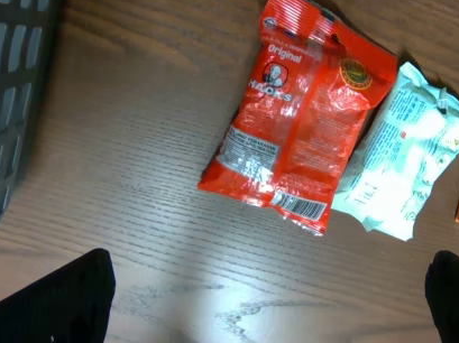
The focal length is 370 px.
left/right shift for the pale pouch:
Right by 12.2cm
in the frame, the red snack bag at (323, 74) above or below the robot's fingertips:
Above
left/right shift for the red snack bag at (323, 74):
Right by 4.1cm
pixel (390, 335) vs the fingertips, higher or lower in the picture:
Lower
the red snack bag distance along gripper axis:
18.3cm
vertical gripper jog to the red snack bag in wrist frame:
Up by 0.1cm
